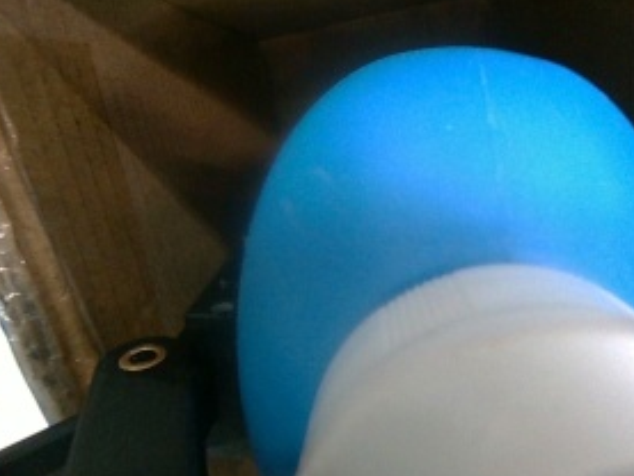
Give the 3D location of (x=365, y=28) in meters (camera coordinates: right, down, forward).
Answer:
(0.019, -0.081, 0.189)

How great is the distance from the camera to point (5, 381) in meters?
0.284

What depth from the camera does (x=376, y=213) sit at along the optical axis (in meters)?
0.073

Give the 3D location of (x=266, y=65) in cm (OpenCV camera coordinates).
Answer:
(-1.9, -6.6, 19.2)

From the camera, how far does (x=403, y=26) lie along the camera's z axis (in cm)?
18.7

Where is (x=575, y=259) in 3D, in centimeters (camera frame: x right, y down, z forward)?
(4.0, 0.3, 7.2)

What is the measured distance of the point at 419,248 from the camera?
0.238ft

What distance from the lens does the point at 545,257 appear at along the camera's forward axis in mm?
71

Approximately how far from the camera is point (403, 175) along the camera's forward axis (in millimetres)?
73

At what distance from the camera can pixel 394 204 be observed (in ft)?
0.239

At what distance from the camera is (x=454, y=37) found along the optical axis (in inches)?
7.35

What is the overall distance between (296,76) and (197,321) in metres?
0.132

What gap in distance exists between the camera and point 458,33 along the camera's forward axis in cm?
18.6
